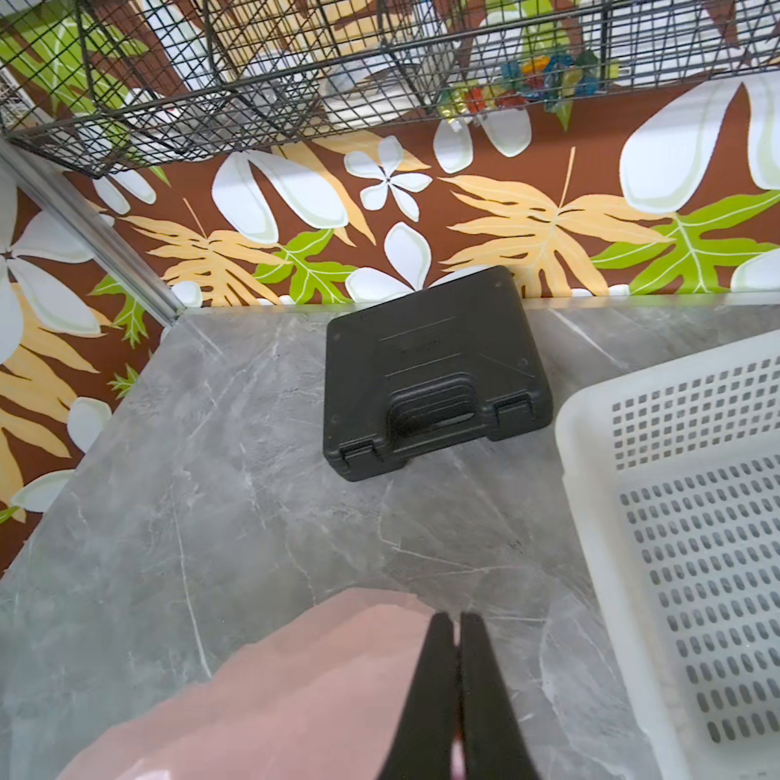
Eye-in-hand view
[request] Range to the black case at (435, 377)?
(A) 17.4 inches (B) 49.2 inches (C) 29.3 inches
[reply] (A)
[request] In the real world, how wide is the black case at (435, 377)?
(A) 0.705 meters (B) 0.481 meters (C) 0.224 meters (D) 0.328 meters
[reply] (C)
